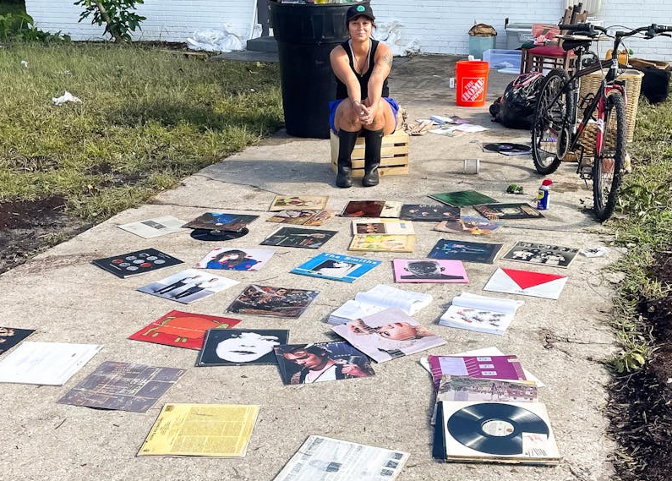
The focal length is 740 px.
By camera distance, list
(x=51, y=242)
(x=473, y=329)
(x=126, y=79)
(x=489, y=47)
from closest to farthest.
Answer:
(x=473, y=329) < (x=51, y=242) < (x=126, y=79) < (x=489, y=47)

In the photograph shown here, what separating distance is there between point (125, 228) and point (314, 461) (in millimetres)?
2654

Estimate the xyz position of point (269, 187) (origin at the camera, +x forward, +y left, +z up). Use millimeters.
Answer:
(5543, 495, 396)

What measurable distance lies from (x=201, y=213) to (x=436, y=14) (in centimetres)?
778

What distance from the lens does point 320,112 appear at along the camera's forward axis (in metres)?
6.78

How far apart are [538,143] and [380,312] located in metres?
2.83

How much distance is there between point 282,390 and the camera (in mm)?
2903

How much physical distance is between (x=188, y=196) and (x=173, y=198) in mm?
107

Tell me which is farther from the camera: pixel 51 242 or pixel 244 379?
pixel 51 242

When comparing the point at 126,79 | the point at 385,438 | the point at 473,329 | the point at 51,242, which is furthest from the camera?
the point at 126,79

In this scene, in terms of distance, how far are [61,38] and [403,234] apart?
10466 mm

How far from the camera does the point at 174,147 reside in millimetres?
6549

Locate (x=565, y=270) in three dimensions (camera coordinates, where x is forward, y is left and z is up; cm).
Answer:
(393, -123, -16)

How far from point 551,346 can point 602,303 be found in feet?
1.78

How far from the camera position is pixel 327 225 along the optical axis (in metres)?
4.72

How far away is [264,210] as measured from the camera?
5.05 m

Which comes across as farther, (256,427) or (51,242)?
(51,242)

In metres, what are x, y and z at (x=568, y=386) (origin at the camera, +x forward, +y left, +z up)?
(2.88, -0.90, -0.57)

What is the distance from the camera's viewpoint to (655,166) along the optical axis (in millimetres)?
5721

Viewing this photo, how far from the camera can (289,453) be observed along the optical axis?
255 centimetres

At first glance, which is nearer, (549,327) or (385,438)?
(385,438)

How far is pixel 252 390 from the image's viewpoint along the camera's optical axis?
2916 millimetres

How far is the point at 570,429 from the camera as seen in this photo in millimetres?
2619
